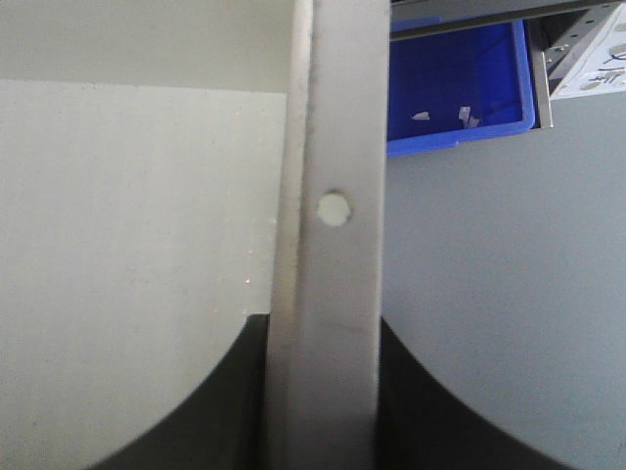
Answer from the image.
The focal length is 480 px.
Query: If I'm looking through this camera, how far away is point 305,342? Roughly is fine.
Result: Somewhere near 3 in.
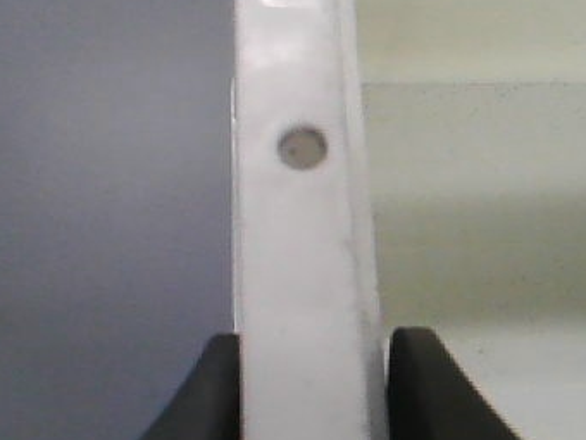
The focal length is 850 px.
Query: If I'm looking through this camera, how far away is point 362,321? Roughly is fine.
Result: Somewhere near 4 in.
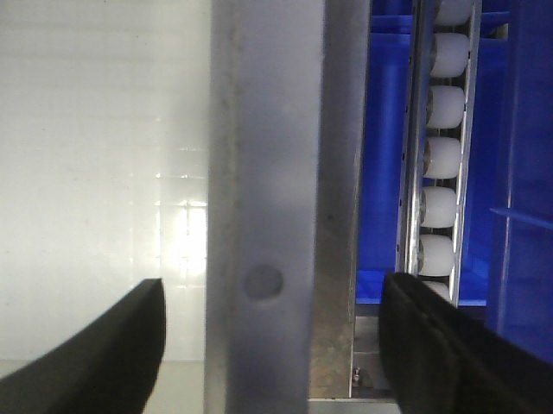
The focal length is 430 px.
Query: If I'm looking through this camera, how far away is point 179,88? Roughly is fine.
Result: Somewhere near 10 in.
